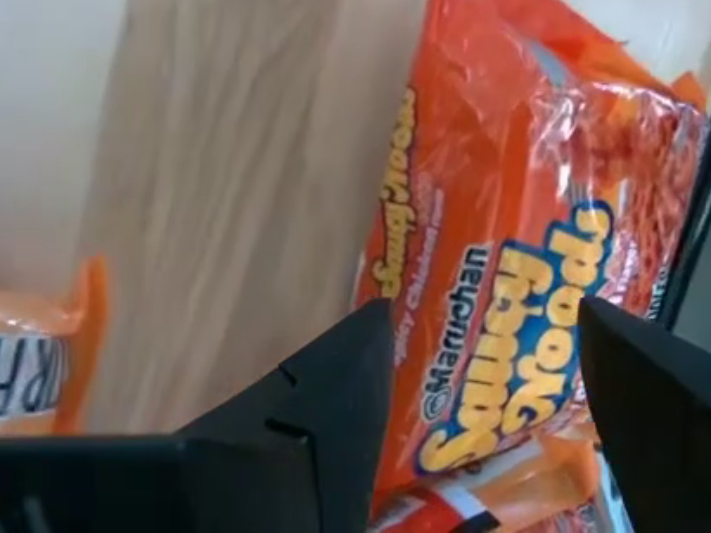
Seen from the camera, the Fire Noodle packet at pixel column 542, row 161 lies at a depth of 14.3 cm.
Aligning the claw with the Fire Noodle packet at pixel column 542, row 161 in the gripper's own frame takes 1.7 cm to the right and 2.2 cm up.
